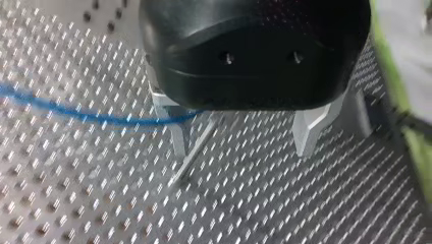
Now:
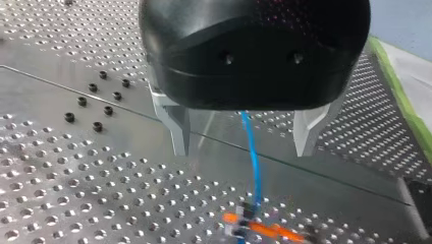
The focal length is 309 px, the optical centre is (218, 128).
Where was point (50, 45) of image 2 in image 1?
out of view
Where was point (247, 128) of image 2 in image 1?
hidden
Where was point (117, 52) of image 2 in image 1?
out of view
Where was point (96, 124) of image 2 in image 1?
[108, 27]
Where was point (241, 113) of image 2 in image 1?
hidden
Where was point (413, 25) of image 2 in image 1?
out of view
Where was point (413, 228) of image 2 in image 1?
[361, 128]
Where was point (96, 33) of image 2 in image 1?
out of view
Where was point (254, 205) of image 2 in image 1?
hidden
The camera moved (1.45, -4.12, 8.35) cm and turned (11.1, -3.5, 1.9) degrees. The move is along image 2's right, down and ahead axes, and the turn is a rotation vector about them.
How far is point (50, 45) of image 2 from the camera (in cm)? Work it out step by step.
In image 1: out of view, so can't triangulate
Estimated depth ~ 41.5 cm
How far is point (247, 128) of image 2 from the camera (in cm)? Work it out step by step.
In image 1: hidden, so can't triangulate
Estimated depth ~ 42.7 cm
